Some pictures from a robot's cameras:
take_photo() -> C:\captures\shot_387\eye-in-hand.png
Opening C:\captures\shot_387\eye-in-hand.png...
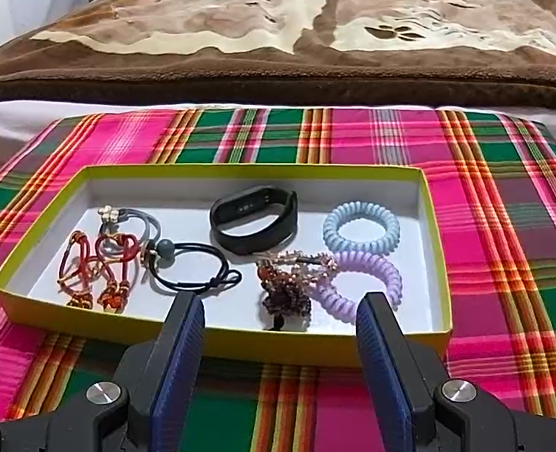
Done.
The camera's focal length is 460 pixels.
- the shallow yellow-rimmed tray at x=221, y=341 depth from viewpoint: 23.1 cm
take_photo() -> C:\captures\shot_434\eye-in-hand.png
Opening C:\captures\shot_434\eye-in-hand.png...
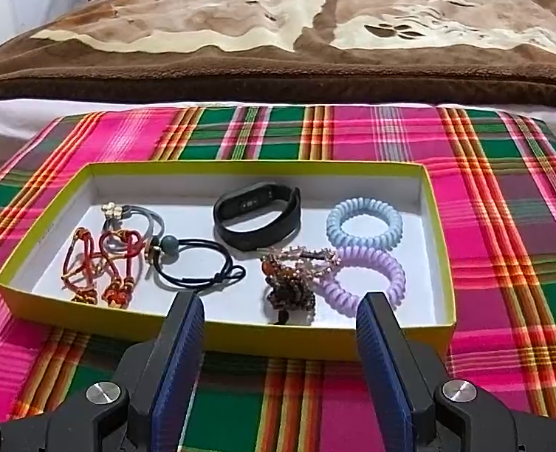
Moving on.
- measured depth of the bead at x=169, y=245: 30.5 cm
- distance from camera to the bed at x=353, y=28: 89.9 cm
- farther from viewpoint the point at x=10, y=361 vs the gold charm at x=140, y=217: the gold charm at x=140, y=217
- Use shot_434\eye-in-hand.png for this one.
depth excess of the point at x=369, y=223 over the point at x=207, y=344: 7.8 cm
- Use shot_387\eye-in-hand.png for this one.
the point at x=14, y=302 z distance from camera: 25.1 cm
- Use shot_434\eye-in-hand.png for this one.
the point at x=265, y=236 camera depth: 30.5 cm
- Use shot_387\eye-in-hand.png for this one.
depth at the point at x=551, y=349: 22.4 cm
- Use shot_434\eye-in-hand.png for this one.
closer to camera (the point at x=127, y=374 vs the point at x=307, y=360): the point at x=127, y=374
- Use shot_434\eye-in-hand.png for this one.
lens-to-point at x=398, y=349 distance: 9.2 cm
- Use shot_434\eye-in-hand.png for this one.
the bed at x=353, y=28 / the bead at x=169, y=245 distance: 77.3 cm
